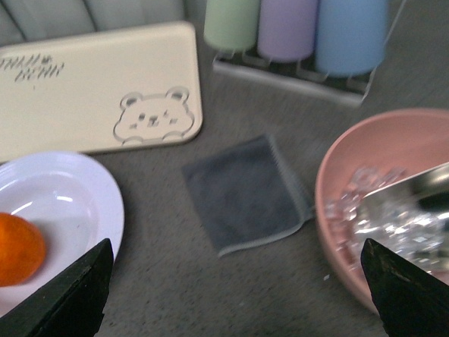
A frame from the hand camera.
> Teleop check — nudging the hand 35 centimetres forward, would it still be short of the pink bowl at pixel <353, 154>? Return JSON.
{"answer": false}
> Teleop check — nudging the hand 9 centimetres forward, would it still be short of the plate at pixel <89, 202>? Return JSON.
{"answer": true}
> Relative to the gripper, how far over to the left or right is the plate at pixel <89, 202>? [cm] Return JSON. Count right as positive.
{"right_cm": -14.6}
